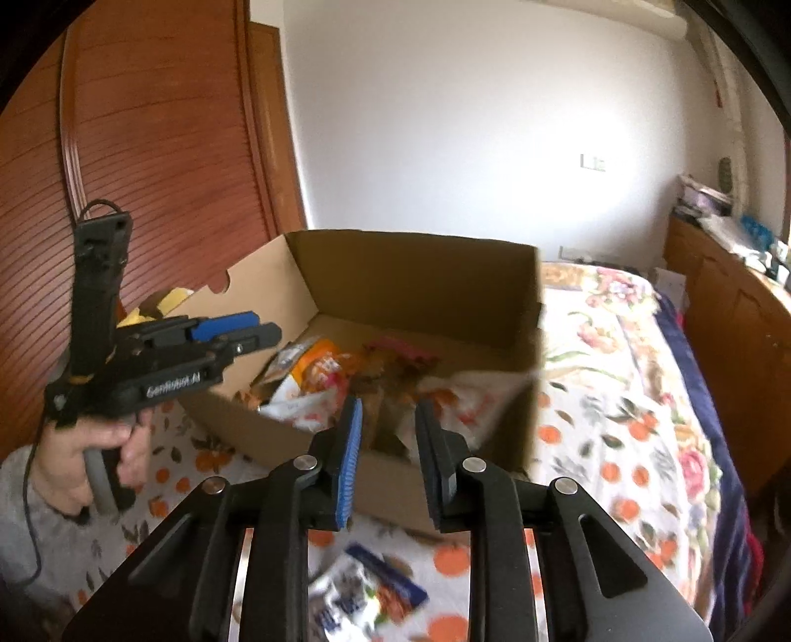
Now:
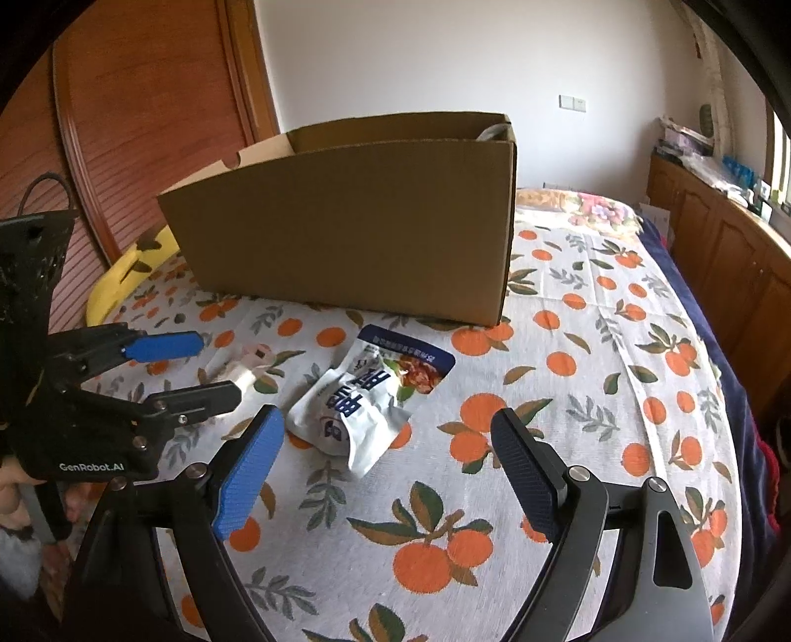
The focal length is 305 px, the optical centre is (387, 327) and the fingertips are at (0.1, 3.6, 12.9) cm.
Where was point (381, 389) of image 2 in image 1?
[359, 615]
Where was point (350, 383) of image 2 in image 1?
[333, 604]
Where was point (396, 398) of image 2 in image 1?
[372, 623]
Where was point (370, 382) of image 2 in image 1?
[350, 608]
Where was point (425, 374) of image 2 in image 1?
[400, 605]
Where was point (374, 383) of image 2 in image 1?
[354, 609]
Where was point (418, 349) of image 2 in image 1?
[397, 582]
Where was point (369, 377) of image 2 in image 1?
[350, 602]
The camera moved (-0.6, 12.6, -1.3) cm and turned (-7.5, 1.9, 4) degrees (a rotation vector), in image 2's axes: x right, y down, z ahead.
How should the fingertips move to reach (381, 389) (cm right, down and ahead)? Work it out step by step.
Match in image 1: (359, 615)
Lens distortion: too large to triangulate
Estimated depth ≈ 15.5 cm
Right of the camera = (x - centre x) × depth / focal length = (381 - 387) × 15.5 / 305 = -0.3 cm
Down from the camera = (y - centre y) × depth / focal length = (389 - 327) × 15.5 / 305 = 3.2 cm
Offset = (right, down, depth) - fingertips = (-0.3, 3.2, 15.5) - (0.1, 3.6, 12.9) = (-0.4, -0.4, 2.6) cm
Between the fingers? no
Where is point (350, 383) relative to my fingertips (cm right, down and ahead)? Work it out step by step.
Match in image 1: (333, 604)
Lens distortion: too large to triangulate
Estimated depth ≈ 16.3 cm
Right of the camera = (x - centre x) × depth / focal length = (350 - 387) × 16.3 / 305 = -2.0 cm
Down from the camera = (y - centre y) × depth / focal length = (383 - 327) × 16.3 / 305 = 3.0 cm
Offset = (right, down, depth) - fingertips = (-2.0, 3.0, 16.3) - (0.1, 3.6, 12.9) = (-2.1, -0.6, 3.4) cm
Between the fingers? no
